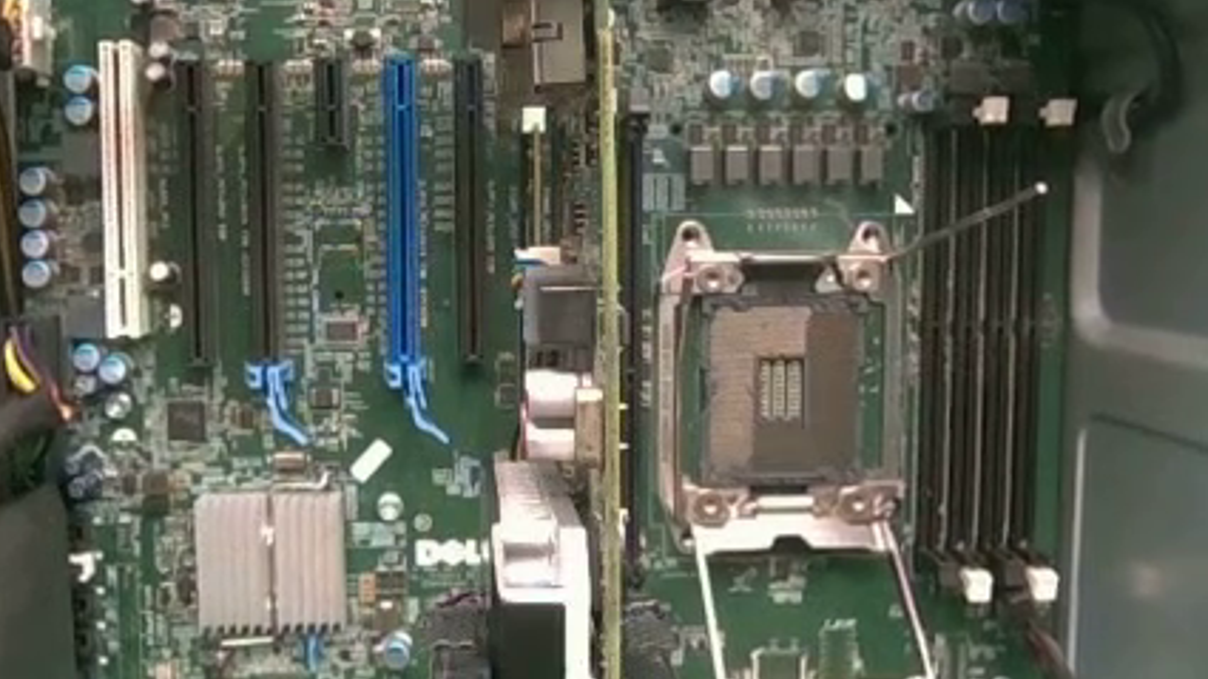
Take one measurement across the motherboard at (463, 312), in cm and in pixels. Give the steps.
True span ≈ 30.7 cm
Endpoints: (60, 318), (1058, 304)
Span in the image = √((1058 - 60)² + (318 - 304)²) = 998 px
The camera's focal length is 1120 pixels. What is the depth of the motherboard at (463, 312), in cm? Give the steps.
Distance = focal length × true span / span in the image = 1120 × 30.7 / 998 = 34.5 cm
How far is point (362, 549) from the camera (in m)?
0.347
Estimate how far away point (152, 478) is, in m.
0.341
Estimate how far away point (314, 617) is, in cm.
34.2
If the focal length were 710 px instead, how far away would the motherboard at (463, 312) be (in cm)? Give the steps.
Distance = focal length × true span / span in the image = 710 × 30.7 / 998 = 21.8 cm
